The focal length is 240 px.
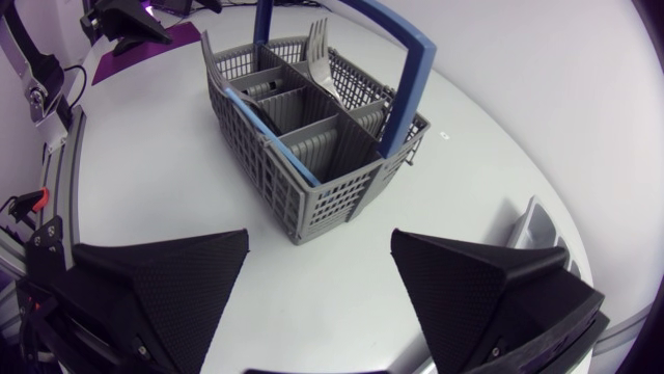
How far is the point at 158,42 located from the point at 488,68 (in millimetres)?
689

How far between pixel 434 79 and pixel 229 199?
588mm

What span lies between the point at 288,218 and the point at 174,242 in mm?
144

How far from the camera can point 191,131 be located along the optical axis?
1.024 ft

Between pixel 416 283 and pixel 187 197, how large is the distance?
265 millimetres

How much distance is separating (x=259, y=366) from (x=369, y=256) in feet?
0.547

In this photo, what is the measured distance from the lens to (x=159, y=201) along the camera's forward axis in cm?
24.0

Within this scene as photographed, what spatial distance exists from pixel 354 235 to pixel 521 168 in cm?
46.3

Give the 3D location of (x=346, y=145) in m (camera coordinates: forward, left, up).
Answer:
(0.210, -0.021, 0.026)

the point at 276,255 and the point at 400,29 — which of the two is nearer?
the point at 400,29

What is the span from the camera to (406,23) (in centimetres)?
11.6

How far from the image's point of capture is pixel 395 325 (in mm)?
203

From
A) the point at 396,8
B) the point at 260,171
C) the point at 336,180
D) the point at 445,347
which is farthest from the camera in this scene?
the point at 396,8

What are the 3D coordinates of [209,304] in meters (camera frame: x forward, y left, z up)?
(0.064, 0.038, -0.044)

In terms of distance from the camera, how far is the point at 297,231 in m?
0.202

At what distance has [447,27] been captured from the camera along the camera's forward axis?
502mm

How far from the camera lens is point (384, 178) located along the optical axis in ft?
0.733

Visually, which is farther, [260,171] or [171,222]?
[171,222]

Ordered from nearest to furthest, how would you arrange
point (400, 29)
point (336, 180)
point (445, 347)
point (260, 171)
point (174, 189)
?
1. point (445, 347)
2. point (400, 29)
3. point (336, 180)
4. point (260, 171)
5. point (174, 189)

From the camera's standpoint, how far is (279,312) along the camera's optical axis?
0.651 feet

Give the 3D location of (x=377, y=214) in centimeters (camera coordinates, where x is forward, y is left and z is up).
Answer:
(28.2, -6.7, -4.8)

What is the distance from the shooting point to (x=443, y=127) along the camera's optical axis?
0.424 metres

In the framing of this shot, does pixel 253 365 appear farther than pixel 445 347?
Yes
